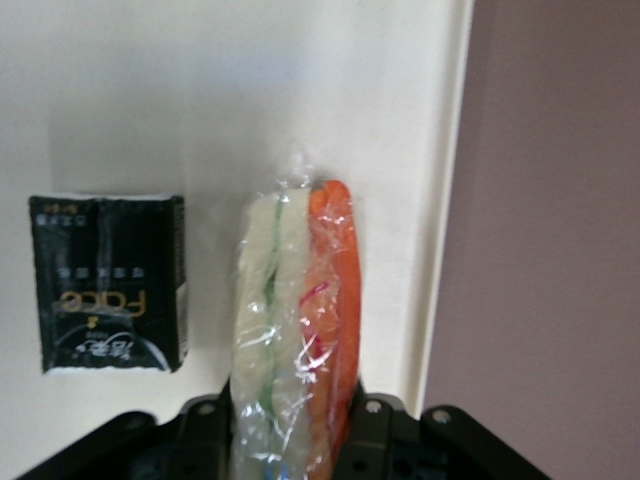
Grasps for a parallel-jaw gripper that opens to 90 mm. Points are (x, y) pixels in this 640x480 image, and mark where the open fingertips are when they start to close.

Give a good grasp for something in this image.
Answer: [[28, 290], [220, 254]]

